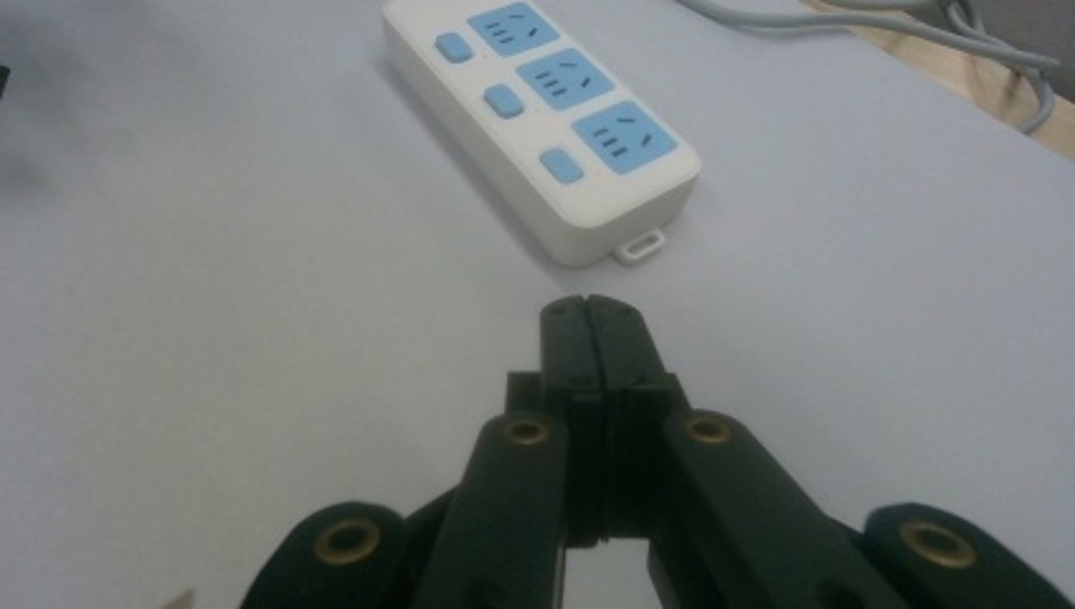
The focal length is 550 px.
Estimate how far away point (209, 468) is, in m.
0.179
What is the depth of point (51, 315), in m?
0.201
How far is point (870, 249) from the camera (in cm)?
25.0
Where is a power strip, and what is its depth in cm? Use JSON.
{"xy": [586, 163], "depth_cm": 22.2}
